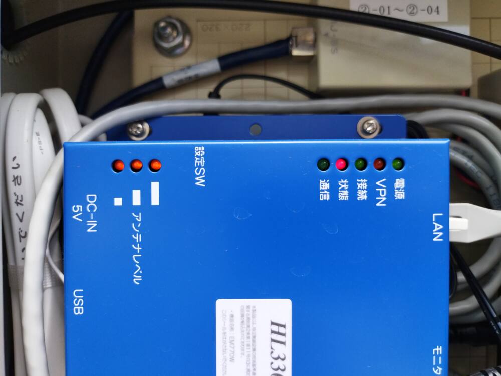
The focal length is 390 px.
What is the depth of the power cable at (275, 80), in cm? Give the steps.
Endpoints: (208, 94), (321, 95)
Physical size ≈ 4.8 cm
Size in pixels = √((321 − 208)² + (95 − 94)²) = 113 px
Depth = focal length × physical size ÷ size in pixels = 390 × 4.8 ÷ 113 = 16.6 cm
